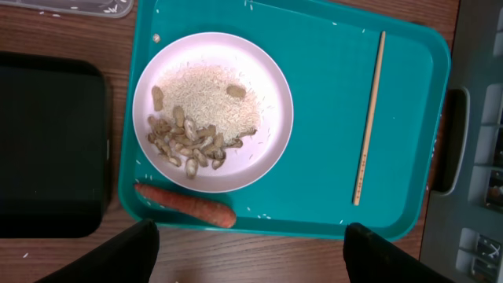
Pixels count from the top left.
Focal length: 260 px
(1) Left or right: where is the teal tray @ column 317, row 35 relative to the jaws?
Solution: right
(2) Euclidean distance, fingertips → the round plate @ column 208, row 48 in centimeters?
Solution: 25.3
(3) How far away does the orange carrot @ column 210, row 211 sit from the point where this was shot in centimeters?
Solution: 30.2
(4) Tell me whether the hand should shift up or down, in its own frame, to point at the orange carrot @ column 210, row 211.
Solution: down
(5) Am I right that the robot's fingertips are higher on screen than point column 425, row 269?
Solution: yes
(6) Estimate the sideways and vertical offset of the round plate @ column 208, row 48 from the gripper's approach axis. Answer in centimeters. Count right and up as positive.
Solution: (-5.1, +4.0)
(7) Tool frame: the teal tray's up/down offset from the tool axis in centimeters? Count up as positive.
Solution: +5.1
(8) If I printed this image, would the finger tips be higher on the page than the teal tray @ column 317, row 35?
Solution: no
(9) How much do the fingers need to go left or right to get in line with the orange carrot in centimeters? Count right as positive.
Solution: -4.9
